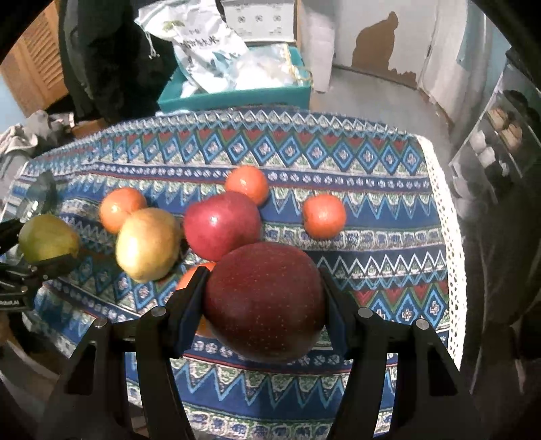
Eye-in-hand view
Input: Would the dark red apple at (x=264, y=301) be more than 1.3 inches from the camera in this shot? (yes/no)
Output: yes
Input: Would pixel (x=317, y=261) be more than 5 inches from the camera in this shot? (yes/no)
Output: yes
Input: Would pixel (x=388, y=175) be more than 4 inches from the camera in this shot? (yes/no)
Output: yes
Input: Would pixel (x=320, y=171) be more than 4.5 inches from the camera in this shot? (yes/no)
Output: yes
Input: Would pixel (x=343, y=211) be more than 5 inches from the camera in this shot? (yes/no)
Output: yes
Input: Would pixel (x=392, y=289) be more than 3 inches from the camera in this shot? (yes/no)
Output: yes
